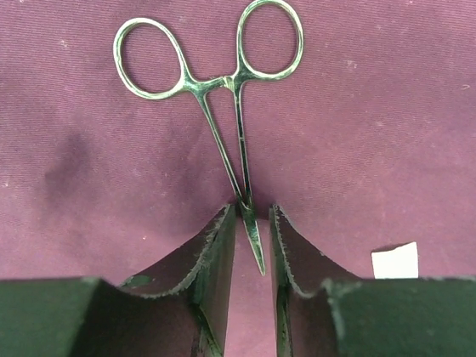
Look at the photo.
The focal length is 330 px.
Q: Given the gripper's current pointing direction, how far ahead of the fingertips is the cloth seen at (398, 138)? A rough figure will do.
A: 18 millimetres
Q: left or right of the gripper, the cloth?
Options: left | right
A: right
